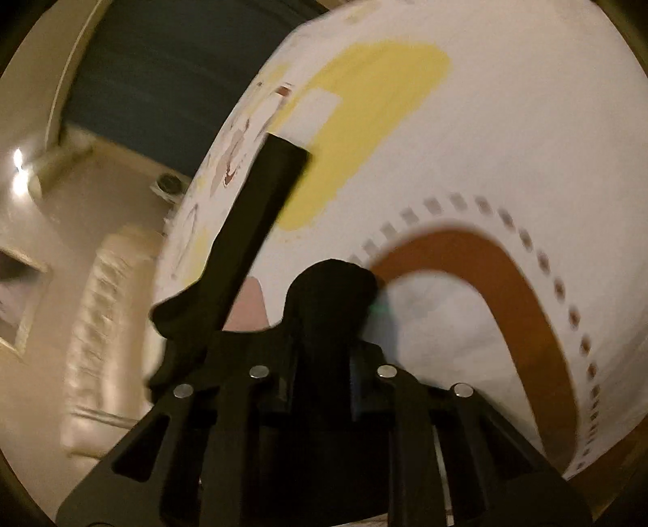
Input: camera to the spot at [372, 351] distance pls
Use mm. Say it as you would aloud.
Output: ninety-six millimetres
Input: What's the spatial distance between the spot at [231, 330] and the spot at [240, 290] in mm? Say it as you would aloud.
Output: forty-six millimetres
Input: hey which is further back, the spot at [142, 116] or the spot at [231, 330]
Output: the spot at [142, 116]
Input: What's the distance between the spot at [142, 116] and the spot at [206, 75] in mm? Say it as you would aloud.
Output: nine hundred ten millimetres
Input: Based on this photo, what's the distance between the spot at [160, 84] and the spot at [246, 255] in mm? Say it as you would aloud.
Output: two thousand nine hundred ninety-nine millimetres
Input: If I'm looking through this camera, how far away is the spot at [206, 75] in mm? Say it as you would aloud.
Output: one thousand eight hundred ninety-two millimetres
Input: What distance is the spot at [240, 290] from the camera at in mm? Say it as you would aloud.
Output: two hundred sixty-two millimetres
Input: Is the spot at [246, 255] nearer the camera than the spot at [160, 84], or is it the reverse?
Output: the spot at [246, 255]
